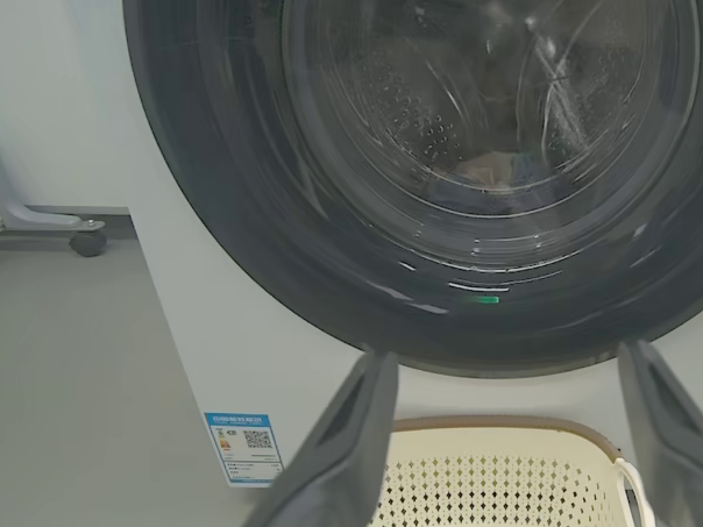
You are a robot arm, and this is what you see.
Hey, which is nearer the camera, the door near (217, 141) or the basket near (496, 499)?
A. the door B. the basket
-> A
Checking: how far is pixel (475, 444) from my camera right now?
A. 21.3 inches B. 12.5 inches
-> A
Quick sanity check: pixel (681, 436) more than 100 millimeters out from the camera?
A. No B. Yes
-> A
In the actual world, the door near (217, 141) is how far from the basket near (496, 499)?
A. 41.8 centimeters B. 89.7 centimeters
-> A
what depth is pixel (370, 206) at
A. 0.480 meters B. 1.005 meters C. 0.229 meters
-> A
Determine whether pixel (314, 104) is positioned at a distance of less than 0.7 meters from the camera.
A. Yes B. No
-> A
